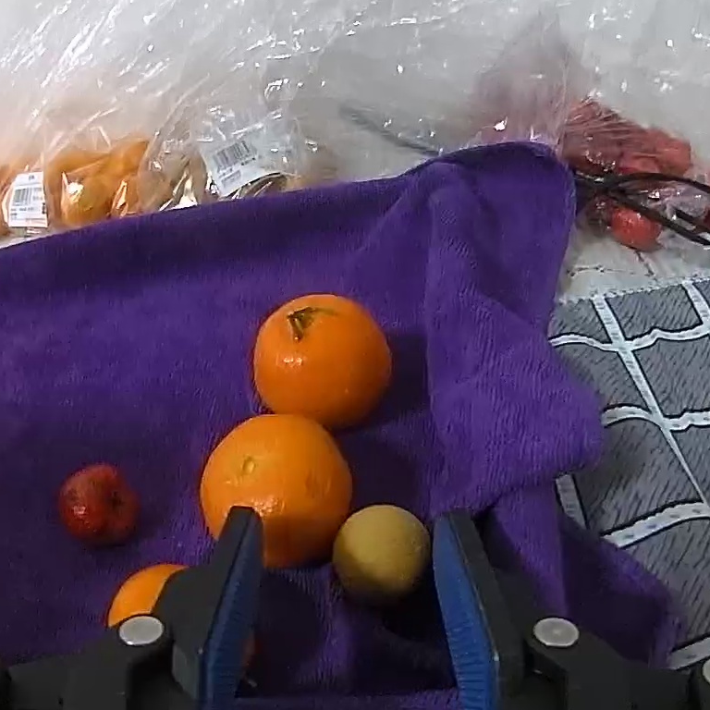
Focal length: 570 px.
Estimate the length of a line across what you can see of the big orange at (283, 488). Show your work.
Actual span ~ 3.9 cm
Opposite edges: (212, 451), (344, 521)
Span in the image = sqrt((344 - 212)**2 + (521 - 451)**2) = 149 px
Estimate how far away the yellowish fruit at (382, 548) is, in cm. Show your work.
Actual span ~ 2.4 cm
Opposite edges: (365, 602), (396, 507)
Span in the image = sqrt((396 - 365)**2 + (602 - 507)**2) = 100 px
Depth = focal length * actual span / span in the image = 570 * 2.4 / 100 = 13.7 cm
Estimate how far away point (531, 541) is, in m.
0.114
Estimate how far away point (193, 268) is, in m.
0.249
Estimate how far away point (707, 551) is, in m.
0.125
